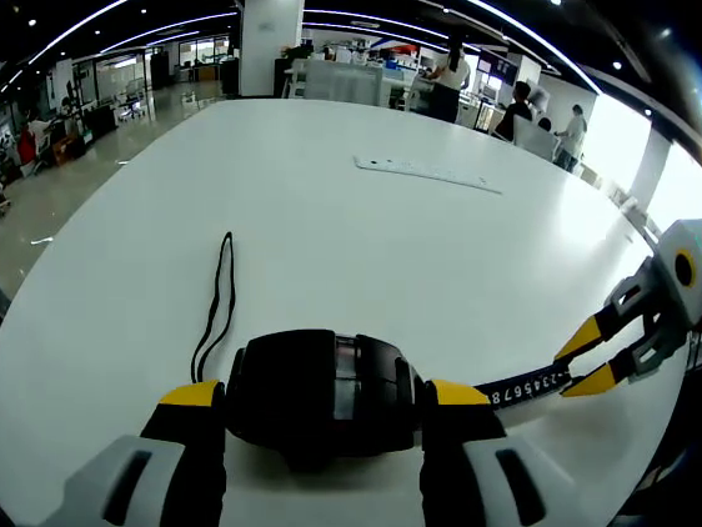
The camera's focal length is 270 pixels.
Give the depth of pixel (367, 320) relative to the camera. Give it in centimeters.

20.0 cm

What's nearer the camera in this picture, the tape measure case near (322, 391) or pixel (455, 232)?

the tape measure case near (322, 391)

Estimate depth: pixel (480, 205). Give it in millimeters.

384 mm

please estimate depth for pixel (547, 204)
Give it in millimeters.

496 mm

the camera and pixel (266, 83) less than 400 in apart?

yes

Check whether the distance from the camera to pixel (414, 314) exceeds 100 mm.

yes

